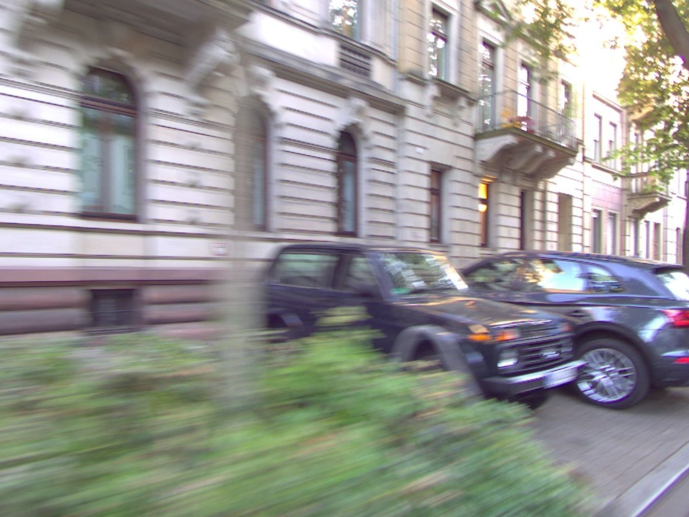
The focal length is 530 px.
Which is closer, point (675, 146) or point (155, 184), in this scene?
point (155, 184)

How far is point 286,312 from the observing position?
19.6ft

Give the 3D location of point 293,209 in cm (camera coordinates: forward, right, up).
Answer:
(991, -97, 88)

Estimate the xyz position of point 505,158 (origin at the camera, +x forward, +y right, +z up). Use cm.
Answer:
(1561, 453, 271)

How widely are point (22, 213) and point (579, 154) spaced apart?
17.6 meters

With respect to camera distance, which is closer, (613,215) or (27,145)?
(27,145)

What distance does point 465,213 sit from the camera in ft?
45.8

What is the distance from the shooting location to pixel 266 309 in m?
6.30

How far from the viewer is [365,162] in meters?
11.7

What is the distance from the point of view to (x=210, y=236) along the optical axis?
8.65 m

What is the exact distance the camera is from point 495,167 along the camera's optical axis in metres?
15.3

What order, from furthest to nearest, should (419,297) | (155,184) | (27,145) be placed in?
(155,184), (27,145), (419,297)

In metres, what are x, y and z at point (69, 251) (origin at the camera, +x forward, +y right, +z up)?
(6.95, -3.77, 0.10)

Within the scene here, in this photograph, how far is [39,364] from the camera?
5.91 meters

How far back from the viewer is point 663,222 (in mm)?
27443

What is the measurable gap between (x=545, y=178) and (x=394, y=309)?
1414 centimetres

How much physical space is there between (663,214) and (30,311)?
28.2 m

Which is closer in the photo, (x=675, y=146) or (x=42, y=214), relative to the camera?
(x=42, y=214)

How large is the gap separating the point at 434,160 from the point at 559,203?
26.6ft

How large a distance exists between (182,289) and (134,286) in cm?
76

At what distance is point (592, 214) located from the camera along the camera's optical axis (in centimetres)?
2008

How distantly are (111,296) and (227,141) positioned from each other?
6.15 metres

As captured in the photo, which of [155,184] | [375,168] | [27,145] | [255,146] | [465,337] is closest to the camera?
[255,146]
